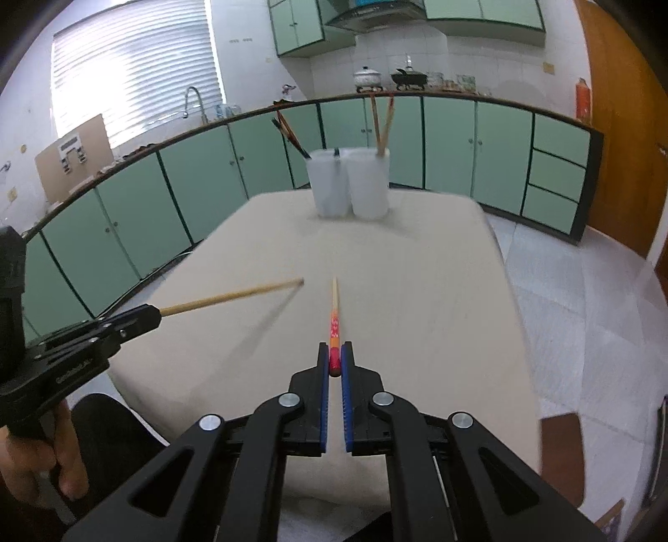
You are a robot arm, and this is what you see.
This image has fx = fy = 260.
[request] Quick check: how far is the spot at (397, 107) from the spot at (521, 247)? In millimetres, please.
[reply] 1220
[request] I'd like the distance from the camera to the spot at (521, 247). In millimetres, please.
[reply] 1150
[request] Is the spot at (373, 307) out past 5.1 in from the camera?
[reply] Yes.
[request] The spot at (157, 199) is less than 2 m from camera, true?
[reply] Yes.
